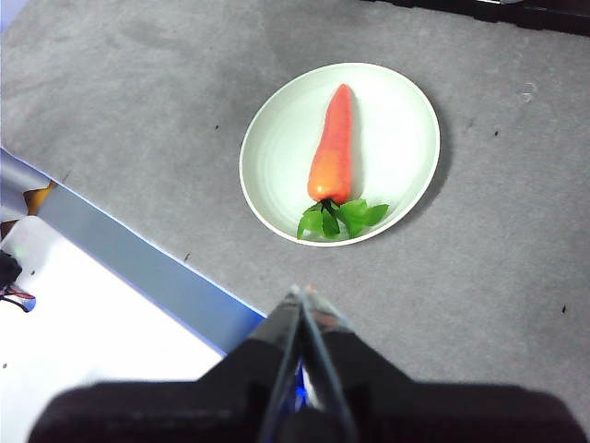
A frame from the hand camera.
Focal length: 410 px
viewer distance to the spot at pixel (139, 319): 0.440 metres.
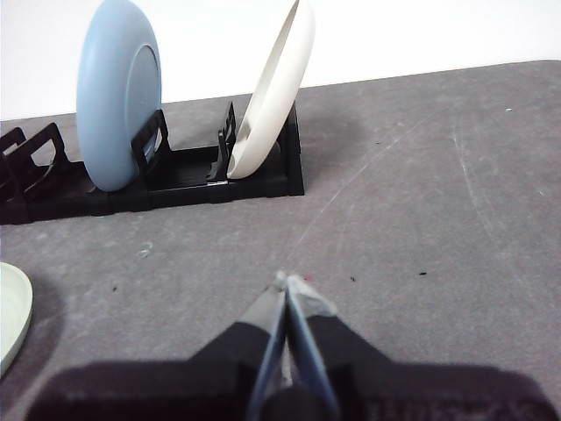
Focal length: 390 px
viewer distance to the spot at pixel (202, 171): 0.492 metres.
